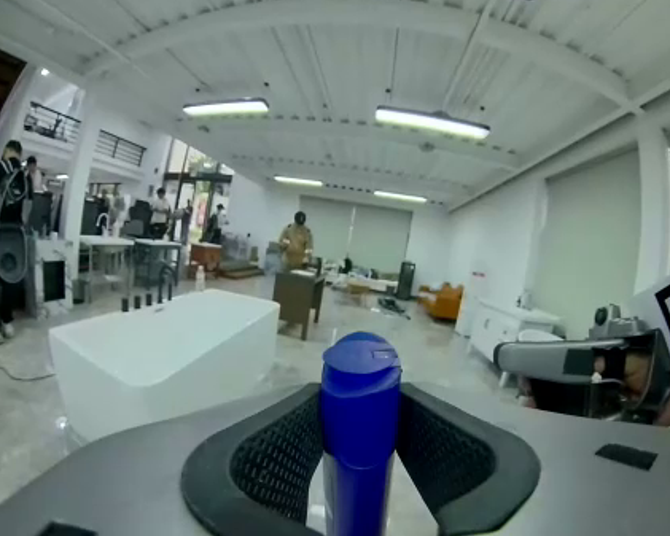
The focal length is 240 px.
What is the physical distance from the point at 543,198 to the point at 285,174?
4893mm

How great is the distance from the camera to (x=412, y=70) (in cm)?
180.5

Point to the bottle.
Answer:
(360, 460)

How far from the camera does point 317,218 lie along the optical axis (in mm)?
5645

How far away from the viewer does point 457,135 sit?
2.770 m

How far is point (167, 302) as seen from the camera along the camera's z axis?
1.562m

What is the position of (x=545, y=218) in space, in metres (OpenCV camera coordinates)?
(2.773, -0.670, 2.523)

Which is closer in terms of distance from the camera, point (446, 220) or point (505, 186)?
point (505, 186)

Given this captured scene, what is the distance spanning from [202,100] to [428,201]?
4962 millimetres

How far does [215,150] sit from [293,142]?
1.869m

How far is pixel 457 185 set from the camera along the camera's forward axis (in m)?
4.619

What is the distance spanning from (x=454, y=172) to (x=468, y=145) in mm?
1274

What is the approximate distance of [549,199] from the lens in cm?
245.6

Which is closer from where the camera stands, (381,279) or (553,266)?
(553,266)

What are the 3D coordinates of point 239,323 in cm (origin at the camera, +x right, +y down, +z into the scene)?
(-61.4, 35.5, 148.9)

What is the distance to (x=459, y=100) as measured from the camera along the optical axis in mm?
2048

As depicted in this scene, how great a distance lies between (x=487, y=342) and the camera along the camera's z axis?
8.300 ft

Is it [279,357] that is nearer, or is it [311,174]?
[279,357]
